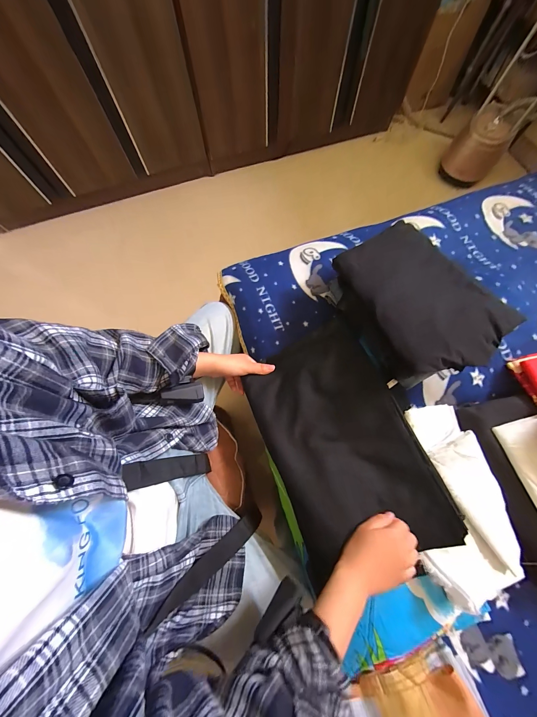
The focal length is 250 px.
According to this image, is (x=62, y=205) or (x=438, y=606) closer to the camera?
(x=438, y=606)

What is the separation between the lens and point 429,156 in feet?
4.599

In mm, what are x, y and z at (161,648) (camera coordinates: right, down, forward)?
(-129, 350, 305)

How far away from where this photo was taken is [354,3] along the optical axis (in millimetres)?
1050

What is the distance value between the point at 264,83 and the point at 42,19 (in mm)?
820

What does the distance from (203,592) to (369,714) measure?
288 millimetres

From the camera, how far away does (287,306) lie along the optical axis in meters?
0.575

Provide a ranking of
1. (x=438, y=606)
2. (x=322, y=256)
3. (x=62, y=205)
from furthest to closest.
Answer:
(x=62, y=205)
(x=322, y=256)
(x=438, y=606)

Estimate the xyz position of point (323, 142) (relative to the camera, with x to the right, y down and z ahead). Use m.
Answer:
(0.310, -1.208, 1.417)

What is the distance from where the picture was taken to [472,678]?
379 mm

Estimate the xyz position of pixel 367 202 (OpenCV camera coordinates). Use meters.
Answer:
(0.616, -0.969, 1.573)

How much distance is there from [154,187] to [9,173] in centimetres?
51.9

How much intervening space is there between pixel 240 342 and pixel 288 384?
0.185 m

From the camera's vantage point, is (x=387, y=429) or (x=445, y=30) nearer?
(x=387, y=429)

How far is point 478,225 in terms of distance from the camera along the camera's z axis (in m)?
0.647

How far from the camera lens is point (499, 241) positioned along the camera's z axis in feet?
2.064

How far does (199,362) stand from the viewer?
1.458ft

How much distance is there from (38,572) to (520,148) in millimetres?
2126

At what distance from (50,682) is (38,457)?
12.7 centimetres

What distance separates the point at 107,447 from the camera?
254 mm

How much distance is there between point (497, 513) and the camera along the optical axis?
1.334ft

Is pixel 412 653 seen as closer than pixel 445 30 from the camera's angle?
Yes

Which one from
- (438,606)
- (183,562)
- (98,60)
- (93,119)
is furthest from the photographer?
(93,119)
